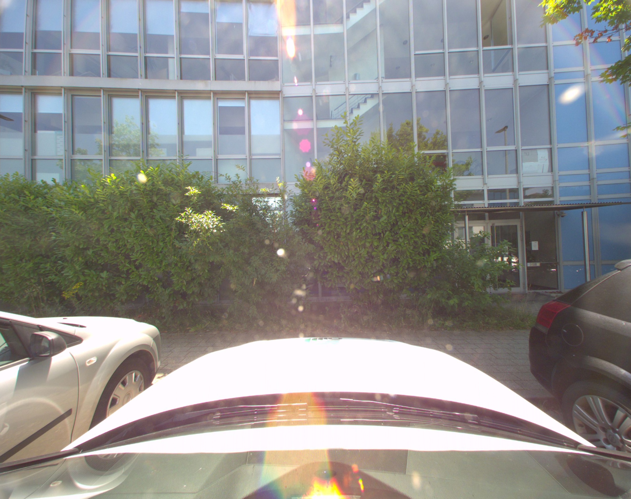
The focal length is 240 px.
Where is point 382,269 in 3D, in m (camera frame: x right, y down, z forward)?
(1.18, 0.40, 4.45)

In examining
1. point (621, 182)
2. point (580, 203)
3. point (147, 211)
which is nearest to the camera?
point (147, 211)

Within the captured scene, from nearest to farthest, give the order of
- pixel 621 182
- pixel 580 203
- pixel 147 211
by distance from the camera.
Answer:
pixel 147 211, pixel 580 203, pixel 621 182

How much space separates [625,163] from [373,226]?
1058 centimetres

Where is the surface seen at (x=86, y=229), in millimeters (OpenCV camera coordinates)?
(-4175, -328, 4221)

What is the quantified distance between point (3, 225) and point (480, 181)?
503 inches

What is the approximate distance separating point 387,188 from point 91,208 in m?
5.29

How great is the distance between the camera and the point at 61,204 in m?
4.86

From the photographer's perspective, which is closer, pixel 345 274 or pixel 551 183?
pixel 345 274

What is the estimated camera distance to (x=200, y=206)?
4.49 metres

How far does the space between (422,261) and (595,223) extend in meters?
8.64

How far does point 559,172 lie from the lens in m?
8.34

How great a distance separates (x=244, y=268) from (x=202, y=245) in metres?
0.82

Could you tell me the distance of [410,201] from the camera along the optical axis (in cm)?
416

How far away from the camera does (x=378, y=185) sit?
165 inches

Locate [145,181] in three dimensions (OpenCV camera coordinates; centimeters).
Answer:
(-312, -118, 422)

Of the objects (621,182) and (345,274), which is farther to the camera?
(621,182)

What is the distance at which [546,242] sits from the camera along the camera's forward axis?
8751 mm

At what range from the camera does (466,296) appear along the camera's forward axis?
4.41m

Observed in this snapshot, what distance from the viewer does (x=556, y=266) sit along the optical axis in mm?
8344

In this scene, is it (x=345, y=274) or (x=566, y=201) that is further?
(x=566, y=201)

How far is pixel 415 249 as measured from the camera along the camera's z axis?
14.4ft

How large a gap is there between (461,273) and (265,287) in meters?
3.98
